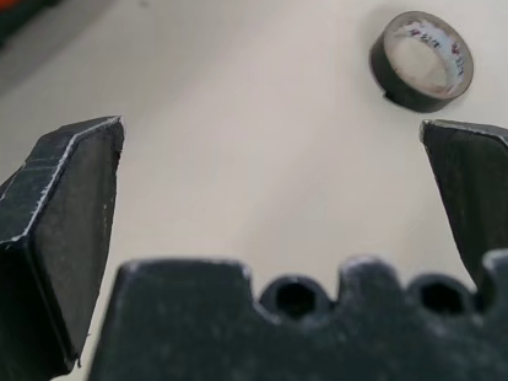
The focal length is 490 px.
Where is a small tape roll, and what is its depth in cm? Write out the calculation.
Position in the image: (421, 59)
Endpoints: (394, 20), (447, 104)
Size in pixels = sqrt((447 - 394)^2 + (104 - 20)^2) = 99 px
Physical size ≈ 5.3 cm
Depth = focal length * physical size / size in pixels = 490 * 5.3 / 99 = 26.2 cm
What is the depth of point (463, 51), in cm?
26.9
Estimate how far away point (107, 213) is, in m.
0.091
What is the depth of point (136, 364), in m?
0.043
